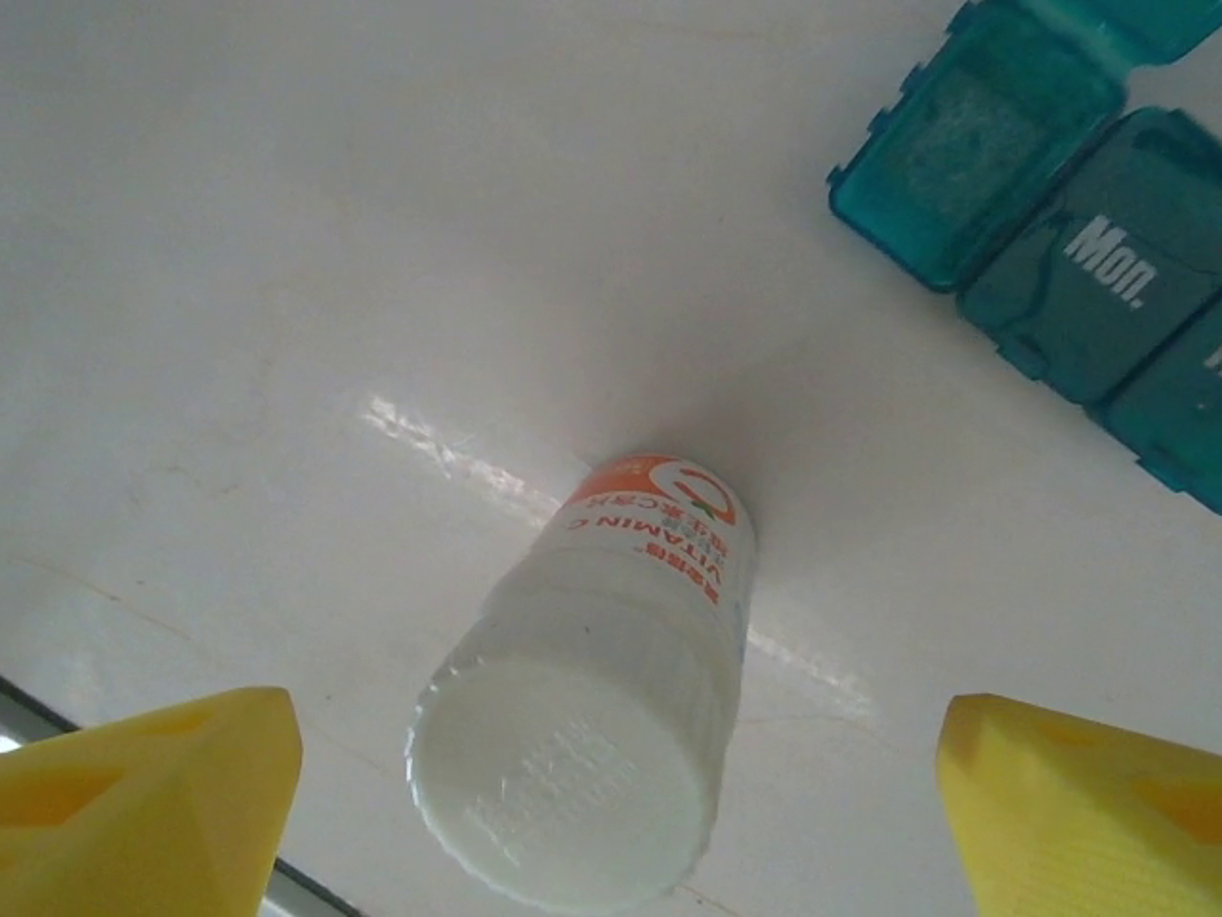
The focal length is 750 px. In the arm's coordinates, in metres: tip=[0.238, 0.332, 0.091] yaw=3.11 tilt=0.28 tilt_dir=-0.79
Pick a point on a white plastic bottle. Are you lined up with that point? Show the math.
White plastic bottle: pixel (569, 730)
Where the gripper would land: (617, 726)
Offset right in the picture ≈ -0.005 m
Offset up in the picture ≈ 0.002 m
Picture right, in the arm's axes = (cos(yaw), sin(yaw)) = (cos(3.11), sin(3.11)) = (-1.000, 0.032)
Picture up, in the arm's axes = (-sin(yaw), cos(yaw)) = (-0.032, -1.000)
Move = offset right * picture right + offset up * picture up = -0.005 * (-1.000, 0.032) + 0.002 * (-0.032, -1.000) = (0.005, -0.002) m
Target = tip + move = (0.238, 0.332) + (0.005, -0.002) = (0.243, 0.330) m
Distance to move = sqrt(0.005^2 + (-0.002)^2) = 0.005 m
Lined up (within 0.02 m)? 0.005 < 0.02, so yes
